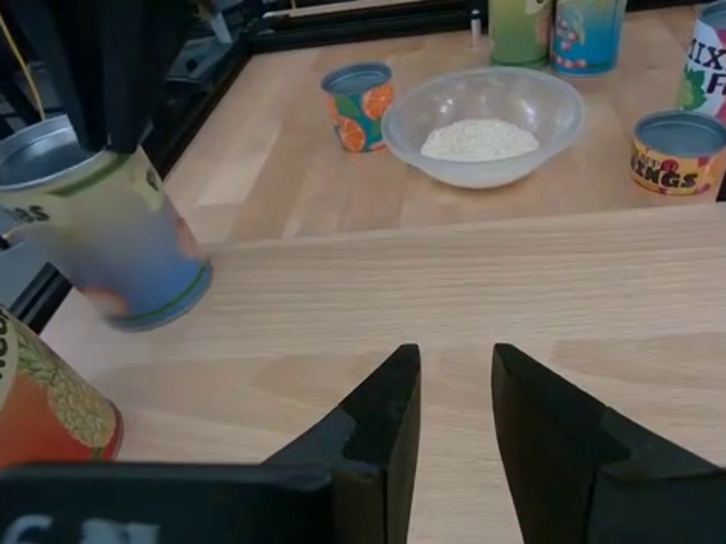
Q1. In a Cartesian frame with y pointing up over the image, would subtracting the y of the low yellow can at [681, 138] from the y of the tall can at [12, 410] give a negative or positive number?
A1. negative

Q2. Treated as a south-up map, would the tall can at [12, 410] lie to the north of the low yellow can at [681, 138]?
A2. yes

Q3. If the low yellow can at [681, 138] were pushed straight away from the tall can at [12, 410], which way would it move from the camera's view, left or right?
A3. right

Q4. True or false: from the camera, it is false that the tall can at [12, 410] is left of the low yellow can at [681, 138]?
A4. false

